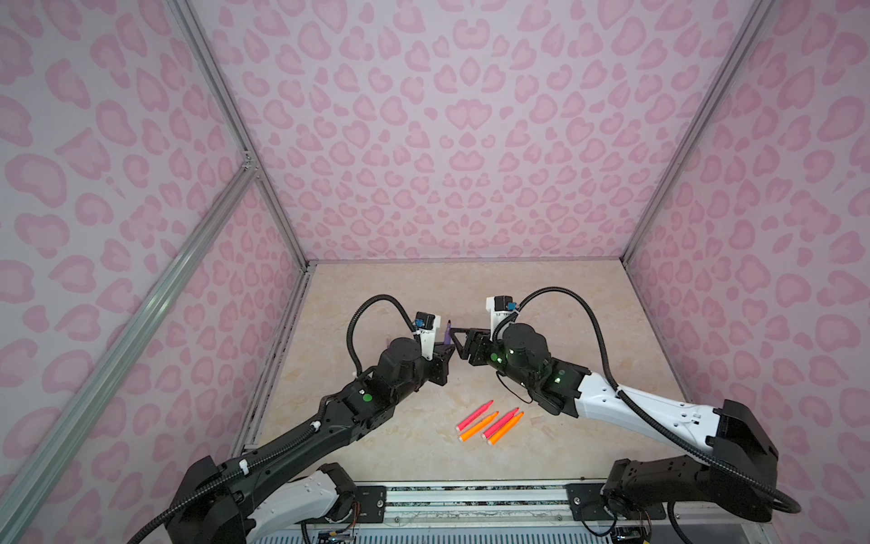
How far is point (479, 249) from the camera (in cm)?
123.4
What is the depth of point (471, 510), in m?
0.742
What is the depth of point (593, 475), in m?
0.792
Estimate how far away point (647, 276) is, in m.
1.162
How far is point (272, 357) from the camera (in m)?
1.039
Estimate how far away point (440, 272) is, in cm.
120.5
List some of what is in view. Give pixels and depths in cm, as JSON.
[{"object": "aluminium base rail", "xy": [431, 513], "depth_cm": 73.9}]
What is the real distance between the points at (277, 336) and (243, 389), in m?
0.205
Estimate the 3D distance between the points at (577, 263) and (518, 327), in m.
0.748
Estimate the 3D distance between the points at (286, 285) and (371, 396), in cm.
77.0
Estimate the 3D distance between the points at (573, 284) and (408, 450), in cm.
74.9
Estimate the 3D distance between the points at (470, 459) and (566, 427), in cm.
25.7
